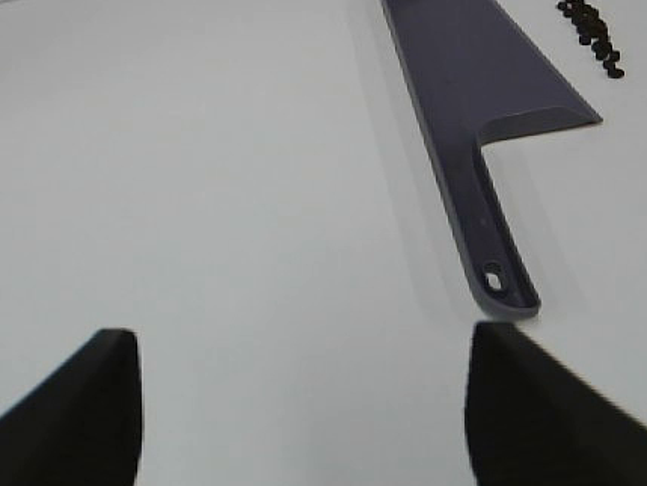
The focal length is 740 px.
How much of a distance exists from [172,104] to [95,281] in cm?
15.4

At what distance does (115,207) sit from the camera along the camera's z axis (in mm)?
482

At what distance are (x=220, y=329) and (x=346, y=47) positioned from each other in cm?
24.9

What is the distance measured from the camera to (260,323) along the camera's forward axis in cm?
41.9

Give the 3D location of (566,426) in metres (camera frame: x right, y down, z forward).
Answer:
(0.028, 0.021, 0.089)

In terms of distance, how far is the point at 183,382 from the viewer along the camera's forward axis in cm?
40.3

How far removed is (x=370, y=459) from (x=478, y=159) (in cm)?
20.2

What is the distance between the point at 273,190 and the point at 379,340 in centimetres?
12.7

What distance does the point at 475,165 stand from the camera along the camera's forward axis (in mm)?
469

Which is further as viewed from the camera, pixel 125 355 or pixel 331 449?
pixel 331 449

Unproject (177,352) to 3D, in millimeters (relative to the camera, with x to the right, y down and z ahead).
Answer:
(-81, 60, 415)

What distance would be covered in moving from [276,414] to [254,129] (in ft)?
0.685

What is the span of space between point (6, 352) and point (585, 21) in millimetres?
445

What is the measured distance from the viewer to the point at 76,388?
0.313ft

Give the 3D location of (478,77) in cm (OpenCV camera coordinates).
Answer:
(10.8, -11.5, 51.5)

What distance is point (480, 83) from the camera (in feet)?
1.676

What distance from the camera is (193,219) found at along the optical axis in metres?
0.469

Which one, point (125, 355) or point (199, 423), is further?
point (199, 423)

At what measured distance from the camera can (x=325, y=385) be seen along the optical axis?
39.4cm

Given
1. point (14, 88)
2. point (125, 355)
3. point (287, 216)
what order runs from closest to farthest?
point (125, 355), point (287, 216), point (14, 88)

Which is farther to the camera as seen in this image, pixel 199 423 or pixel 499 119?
pixel 499 119

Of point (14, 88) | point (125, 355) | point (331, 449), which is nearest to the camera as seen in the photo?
point (125, 355)

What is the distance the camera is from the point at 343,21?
57.3cm
